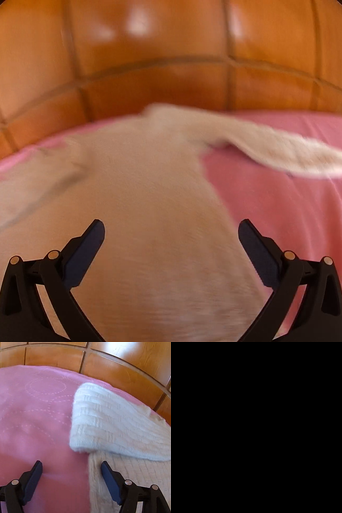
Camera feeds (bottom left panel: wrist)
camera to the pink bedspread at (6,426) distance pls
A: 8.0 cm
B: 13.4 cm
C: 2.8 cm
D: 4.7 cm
B
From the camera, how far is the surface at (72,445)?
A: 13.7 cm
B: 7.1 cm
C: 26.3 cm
A
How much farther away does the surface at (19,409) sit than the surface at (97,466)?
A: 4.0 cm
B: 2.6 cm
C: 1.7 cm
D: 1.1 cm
A
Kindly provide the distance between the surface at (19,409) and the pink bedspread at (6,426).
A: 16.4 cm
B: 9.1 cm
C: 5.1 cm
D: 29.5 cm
C
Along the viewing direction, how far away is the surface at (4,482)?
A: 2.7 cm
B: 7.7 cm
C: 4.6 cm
B
